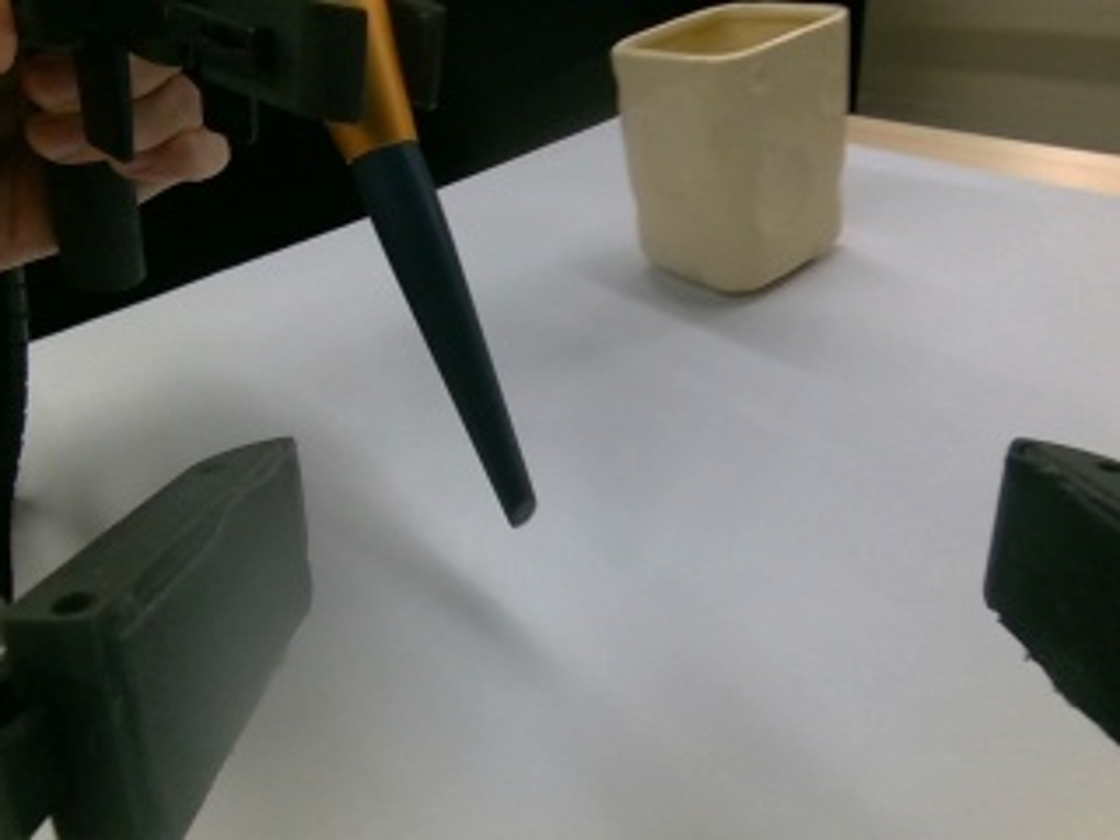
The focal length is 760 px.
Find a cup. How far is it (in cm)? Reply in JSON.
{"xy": [733, 78], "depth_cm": 29.3}
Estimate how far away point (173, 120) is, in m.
0.218
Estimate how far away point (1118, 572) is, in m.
0.073
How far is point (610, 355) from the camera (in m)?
0.337
